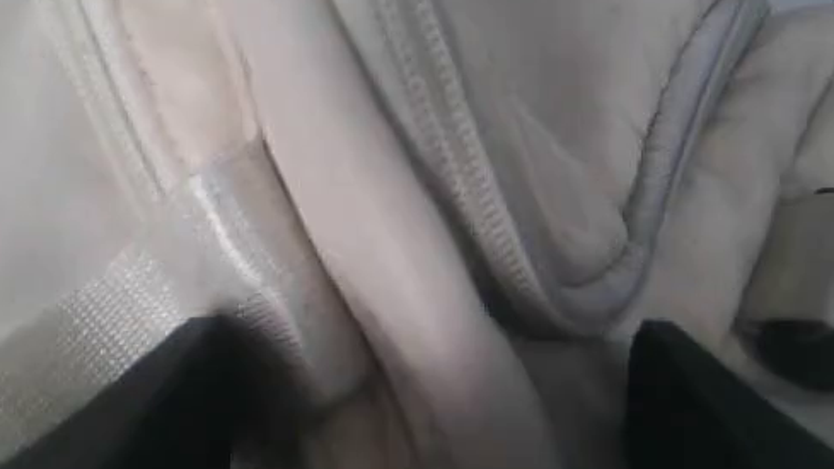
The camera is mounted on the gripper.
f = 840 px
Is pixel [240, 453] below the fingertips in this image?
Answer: yes
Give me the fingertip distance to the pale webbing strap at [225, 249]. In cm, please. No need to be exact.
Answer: 3 cm
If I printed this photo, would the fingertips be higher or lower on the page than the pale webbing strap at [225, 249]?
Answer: lower
